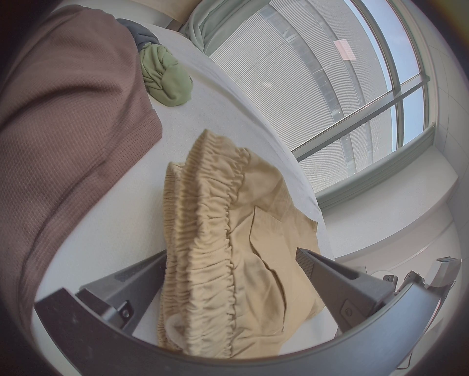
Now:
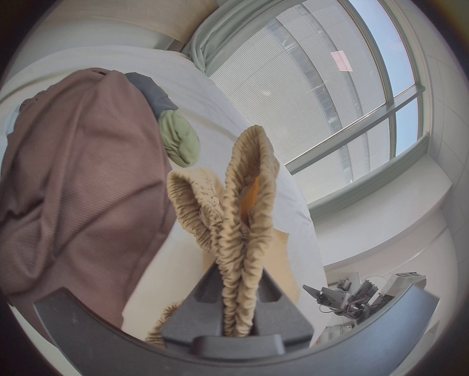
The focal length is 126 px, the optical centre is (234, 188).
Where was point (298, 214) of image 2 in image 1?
[309, 200]
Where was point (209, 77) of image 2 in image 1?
[209, 56]
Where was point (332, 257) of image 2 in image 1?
[338, 250]
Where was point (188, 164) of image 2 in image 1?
[173, 99]
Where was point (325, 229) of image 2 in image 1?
[331, 221]
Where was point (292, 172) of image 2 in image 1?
[297, 159]
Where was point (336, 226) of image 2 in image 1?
[342, 218]
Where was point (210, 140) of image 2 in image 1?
[207, 95]
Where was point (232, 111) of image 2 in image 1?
[232, 87]
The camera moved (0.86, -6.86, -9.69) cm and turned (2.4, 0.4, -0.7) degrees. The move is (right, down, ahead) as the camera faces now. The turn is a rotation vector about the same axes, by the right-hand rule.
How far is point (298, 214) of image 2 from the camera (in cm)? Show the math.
In image 1: (309, 200)
Lens distortion: too large to triangulate
Depth by eye ≈ 79.3 cm
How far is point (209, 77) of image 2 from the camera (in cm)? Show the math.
In image 1: (209, 56)
Lens distortion: too large to triangulate
Depth by eye ≈ 87.4 cm
